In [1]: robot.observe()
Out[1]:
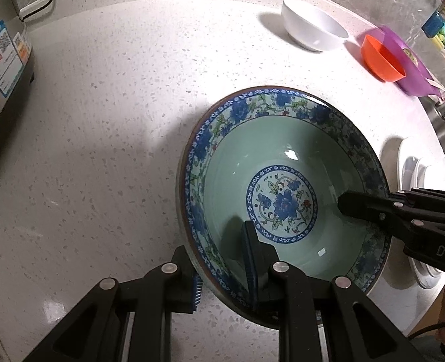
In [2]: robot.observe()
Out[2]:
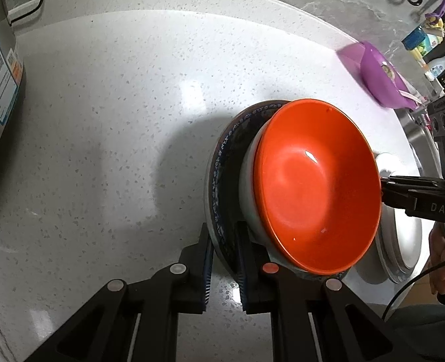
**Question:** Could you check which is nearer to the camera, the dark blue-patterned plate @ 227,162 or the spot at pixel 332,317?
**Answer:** spot at pixel 332,317

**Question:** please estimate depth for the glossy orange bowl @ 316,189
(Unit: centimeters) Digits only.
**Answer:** 16.7

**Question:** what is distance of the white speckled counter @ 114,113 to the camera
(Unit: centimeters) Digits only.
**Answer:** 18.5

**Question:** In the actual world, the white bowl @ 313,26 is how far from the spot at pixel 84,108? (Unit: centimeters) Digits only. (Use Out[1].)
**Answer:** 29.6

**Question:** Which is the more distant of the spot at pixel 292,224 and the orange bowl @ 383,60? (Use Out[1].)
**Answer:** orange bowl @ 383,60

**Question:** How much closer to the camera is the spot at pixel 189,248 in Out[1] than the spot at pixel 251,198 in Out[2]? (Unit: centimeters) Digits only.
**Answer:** 3.2

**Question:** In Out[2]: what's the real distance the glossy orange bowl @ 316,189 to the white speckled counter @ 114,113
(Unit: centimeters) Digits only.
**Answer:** 21.2

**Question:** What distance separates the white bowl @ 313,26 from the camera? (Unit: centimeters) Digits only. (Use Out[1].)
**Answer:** 19.9

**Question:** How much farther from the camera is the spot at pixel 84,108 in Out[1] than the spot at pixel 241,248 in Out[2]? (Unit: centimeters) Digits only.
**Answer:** 6.4

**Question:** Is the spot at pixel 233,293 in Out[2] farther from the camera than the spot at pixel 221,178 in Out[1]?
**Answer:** yes

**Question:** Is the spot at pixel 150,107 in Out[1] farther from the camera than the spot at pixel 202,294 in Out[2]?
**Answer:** yes

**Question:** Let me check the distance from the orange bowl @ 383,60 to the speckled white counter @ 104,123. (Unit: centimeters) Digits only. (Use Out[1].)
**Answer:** 46.9

